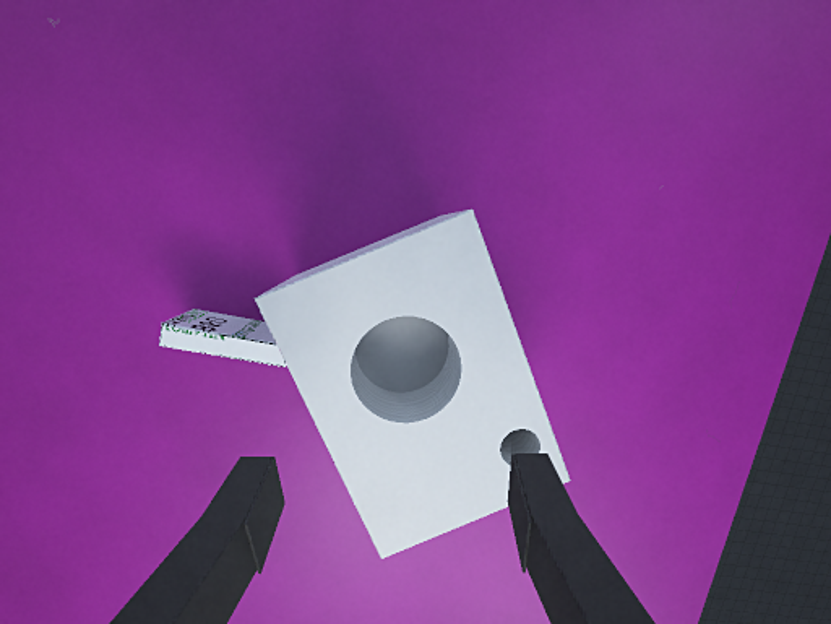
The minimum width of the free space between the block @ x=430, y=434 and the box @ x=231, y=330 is 8 mm.
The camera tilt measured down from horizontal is 78°.
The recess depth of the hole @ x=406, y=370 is 30 mm.
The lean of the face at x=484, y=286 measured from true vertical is 90°.
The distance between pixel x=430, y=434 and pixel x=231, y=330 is 101 mm.
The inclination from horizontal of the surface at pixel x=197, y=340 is 1°.
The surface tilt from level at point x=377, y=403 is 90°.
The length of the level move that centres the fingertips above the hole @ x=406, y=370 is 20 mm.
